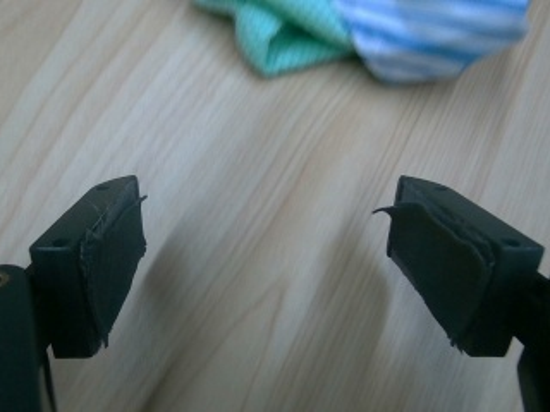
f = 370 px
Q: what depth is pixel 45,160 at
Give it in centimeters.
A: 11.7
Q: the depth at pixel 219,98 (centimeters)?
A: 13.1
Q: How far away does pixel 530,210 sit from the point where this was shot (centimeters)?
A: 12.5
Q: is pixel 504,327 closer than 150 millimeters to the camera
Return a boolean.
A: true
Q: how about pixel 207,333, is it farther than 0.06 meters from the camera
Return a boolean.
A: true
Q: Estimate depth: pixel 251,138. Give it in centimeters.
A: 12.6
